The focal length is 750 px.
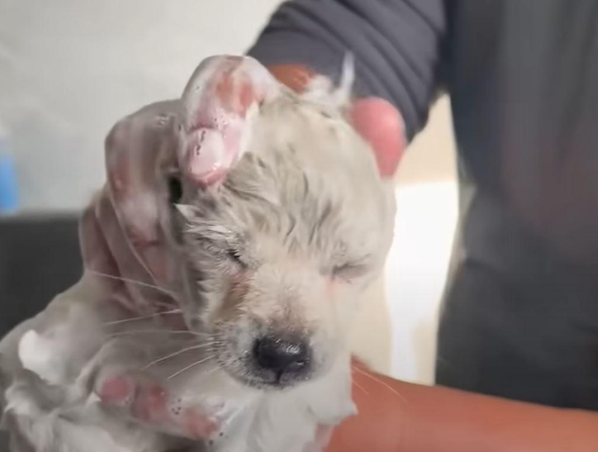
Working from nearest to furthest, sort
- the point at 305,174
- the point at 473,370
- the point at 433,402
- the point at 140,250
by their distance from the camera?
the point at 305,174
the point at 140,250
the point at 433,402
the point at 473,370

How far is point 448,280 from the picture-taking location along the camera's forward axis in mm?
504

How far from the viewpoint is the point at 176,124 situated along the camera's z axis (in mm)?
238

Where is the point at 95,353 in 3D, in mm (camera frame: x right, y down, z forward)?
(-77, 49, 287)

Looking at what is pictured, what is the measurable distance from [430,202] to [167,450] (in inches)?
9.8

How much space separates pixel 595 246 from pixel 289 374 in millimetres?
272

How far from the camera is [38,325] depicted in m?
0.30

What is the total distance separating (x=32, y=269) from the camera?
0.66 meters

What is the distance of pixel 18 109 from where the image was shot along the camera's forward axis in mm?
687

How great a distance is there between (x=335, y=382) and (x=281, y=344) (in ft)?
0.25

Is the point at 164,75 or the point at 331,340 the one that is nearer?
the point at 331,340

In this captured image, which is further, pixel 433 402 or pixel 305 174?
pixel 433 402

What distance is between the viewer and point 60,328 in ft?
0.95

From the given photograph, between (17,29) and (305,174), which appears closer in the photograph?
(305,174)

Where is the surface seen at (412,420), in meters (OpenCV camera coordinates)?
(0.06, 0.10, 0.39)

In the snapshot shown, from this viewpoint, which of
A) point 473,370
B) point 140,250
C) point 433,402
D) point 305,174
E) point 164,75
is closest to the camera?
point 305,174

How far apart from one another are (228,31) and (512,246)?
0.32m

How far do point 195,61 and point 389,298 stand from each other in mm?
295

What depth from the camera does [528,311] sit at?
470 mm

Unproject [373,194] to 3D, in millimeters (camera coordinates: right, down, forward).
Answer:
(23, -10, 233)

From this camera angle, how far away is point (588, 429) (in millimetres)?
409

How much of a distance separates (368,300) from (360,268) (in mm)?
142

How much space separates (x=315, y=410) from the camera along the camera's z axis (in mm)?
285
